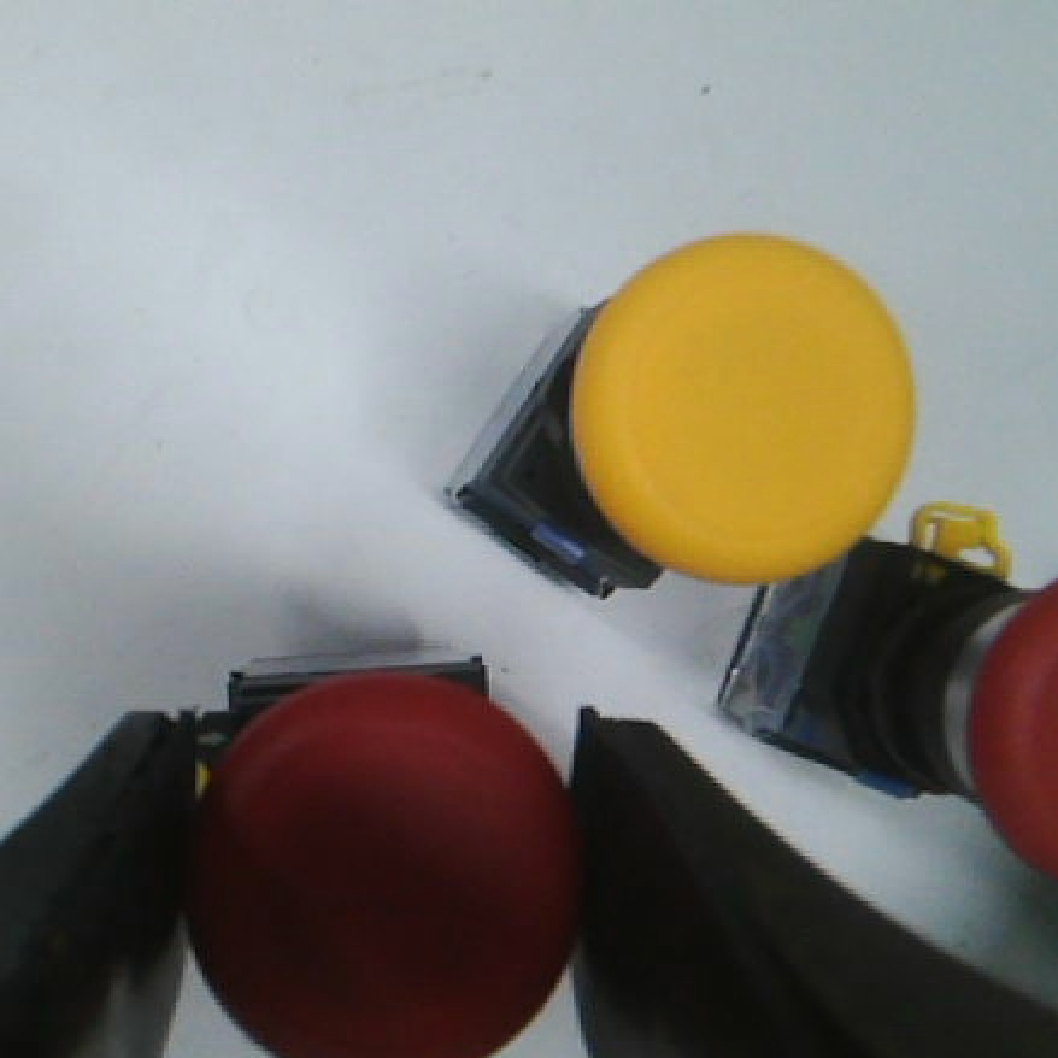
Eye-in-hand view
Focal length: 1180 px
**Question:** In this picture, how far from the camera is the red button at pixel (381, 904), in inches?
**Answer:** ~4.2 inches

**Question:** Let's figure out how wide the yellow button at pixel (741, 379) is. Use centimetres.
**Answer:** ~3.7 centimetres

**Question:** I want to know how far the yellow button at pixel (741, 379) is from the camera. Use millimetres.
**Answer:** ~127 millimetres

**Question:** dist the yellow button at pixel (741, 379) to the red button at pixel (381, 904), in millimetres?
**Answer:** ~66 millimetres

